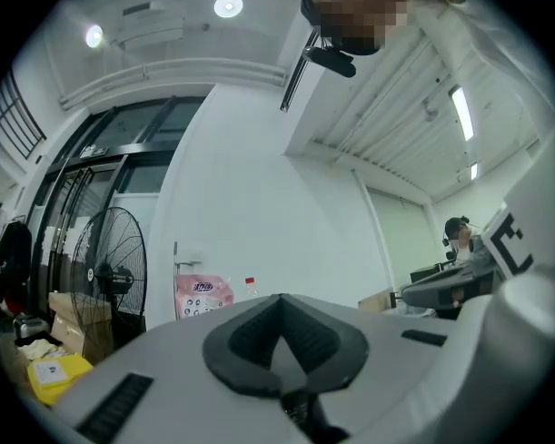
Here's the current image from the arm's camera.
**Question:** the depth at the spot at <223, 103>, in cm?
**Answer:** around 167.1 centimetres

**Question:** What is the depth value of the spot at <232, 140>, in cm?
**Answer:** around 137.5 centimetres

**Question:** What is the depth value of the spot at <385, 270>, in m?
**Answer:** around 1.349 metres

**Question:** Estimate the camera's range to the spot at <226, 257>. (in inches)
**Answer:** around 35.9 inches

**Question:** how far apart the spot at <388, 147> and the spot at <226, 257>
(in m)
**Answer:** around 2.663 metres

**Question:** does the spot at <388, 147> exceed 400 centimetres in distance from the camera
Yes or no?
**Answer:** no

